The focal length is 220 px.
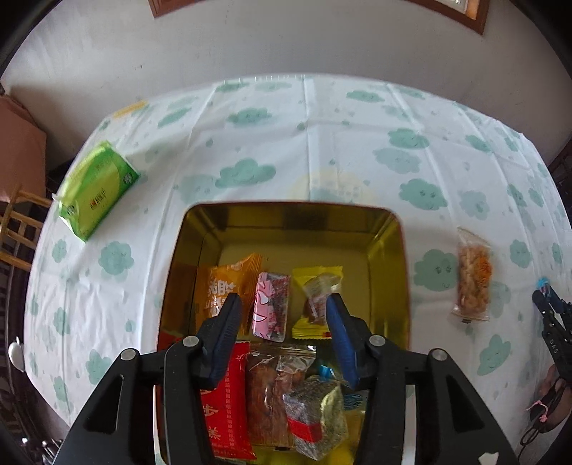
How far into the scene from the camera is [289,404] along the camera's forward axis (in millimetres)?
122

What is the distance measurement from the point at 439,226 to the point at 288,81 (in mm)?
351

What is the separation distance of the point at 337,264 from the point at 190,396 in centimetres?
16.7

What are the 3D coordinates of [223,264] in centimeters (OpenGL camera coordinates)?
(-5.8, -2.0, -20.3)

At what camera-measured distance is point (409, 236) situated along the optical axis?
201 mm

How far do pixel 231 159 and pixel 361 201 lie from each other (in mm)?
163

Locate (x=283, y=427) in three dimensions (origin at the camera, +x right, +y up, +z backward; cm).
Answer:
(-0.1, -14.1, -12.5)

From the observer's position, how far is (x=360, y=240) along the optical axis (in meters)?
0.201

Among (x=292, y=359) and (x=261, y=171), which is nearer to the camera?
(x=292, y=359)

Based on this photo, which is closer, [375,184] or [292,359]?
[292,359]

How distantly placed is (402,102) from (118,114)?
25.74 inches

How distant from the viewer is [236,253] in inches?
8.11

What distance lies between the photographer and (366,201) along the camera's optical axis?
21.9 cm

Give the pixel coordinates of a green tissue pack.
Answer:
(96, 190)

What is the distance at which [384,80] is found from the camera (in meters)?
0.790

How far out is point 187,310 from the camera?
17.6cm

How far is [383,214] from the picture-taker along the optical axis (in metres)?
0.160

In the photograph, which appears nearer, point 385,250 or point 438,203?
point 385,250
